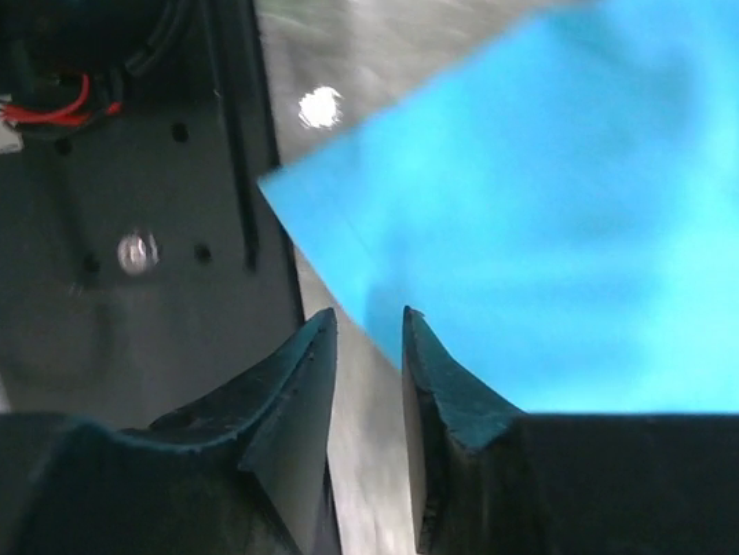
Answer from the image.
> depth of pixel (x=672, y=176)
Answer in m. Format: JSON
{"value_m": 0.168}
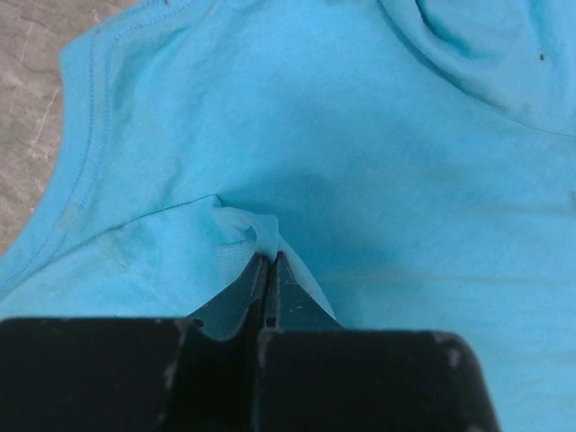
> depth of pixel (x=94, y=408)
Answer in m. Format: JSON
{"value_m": 0.029}
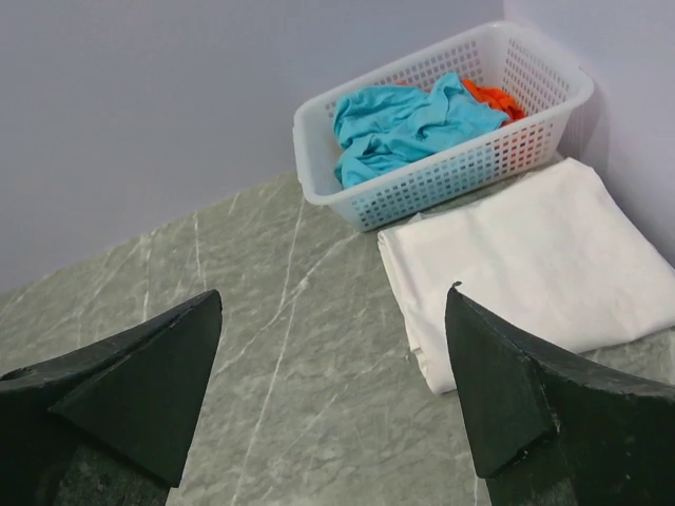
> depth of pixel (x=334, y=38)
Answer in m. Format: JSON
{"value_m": 0.607}
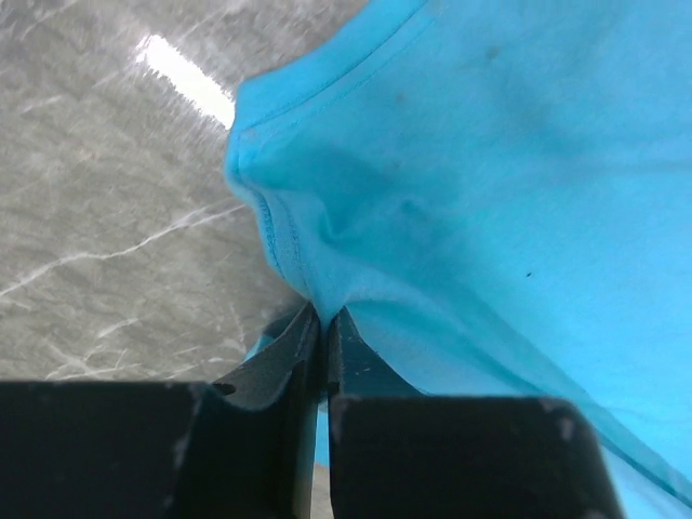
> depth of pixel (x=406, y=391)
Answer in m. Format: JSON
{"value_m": 0.078}
